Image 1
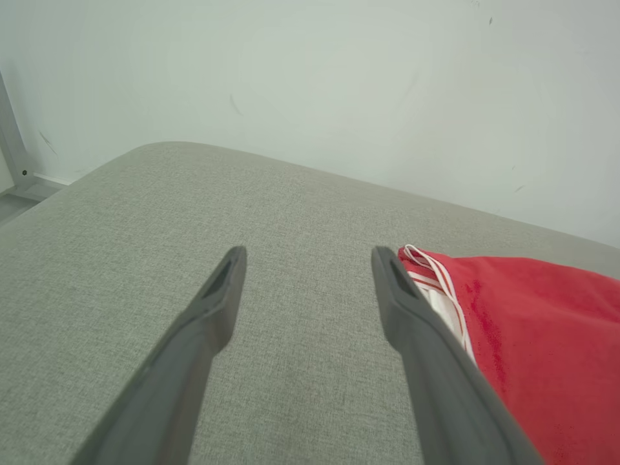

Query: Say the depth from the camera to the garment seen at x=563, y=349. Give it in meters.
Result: approx. 0.214 m
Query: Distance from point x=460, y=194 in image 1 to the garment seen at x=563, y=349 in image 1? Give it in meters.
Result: approx. 0.436 m
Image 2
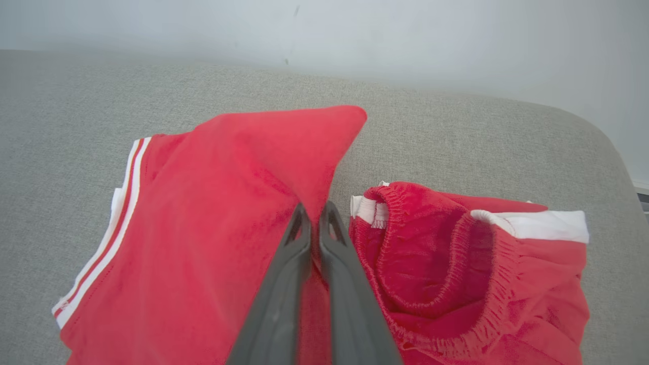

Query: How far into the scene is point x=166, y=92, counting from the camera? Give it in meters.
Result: approx. 0.293 m
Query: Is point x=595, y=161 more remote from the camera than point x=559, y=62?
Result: no
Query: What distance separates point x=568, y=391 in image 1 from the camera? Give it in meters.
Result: approx. 0.194 m
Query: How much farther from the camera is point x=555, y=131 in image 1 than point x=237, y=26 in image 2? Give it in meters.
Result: 0.125 m
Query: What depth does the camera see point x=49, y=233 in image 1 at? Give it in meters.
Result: approx. 0.262 m
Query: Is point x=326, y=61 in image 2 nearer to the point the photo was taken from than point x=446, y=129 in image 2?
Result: no
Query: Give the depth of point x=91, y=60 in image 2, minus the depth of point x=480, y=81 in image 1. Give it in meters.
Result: -0.166 m
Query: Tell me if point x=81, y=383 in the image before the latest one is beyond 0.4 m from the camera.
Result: no
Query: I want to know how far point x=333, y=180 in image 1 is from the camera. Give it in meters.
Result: approx. 0.432 m
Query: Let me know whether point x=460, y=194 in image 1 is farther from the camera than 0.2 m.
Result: yes
